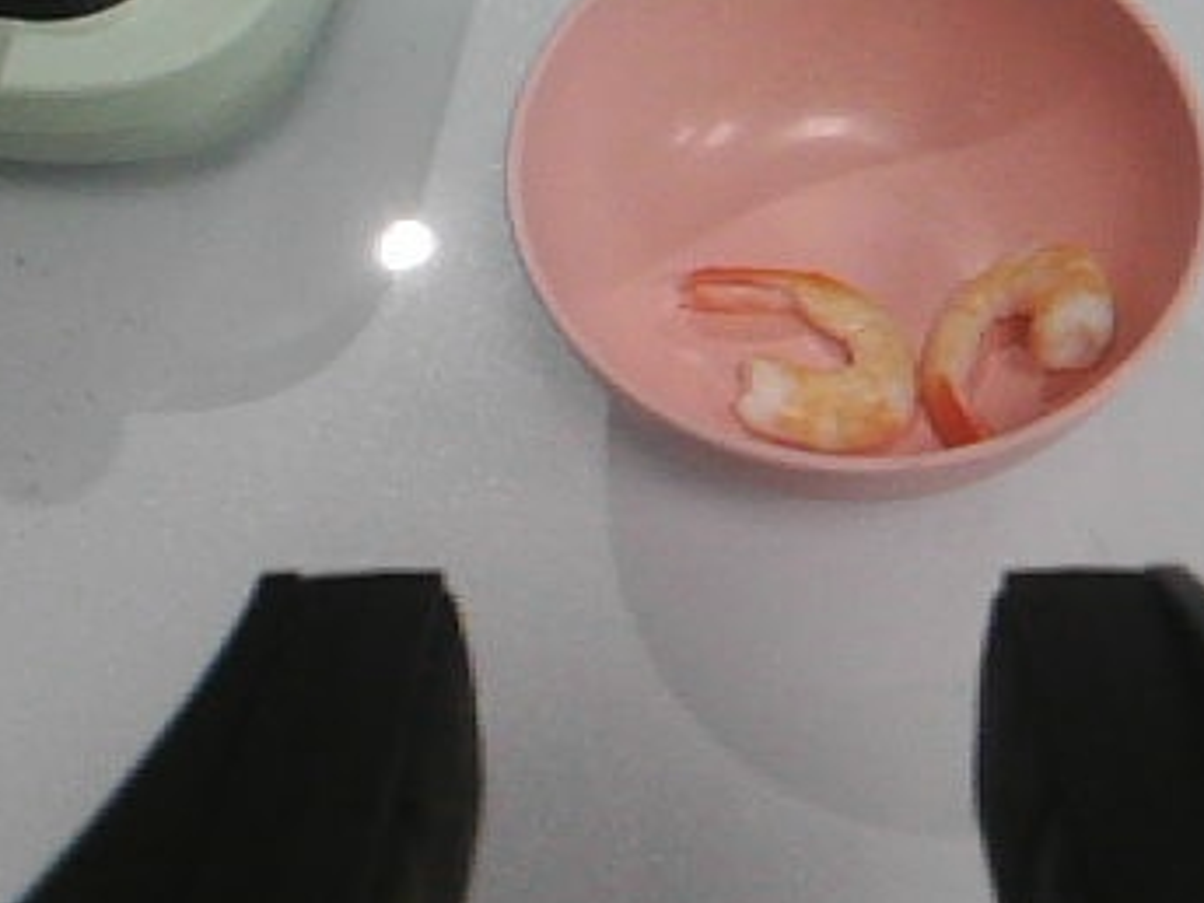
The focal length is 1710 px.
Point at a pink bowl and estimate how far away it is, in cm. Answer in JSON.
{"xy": [887, 92], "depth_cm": 37.9}
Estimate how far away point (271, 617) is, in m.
0.10
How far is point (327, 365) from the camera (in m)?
0.37
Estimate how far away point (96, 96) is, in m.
0.34
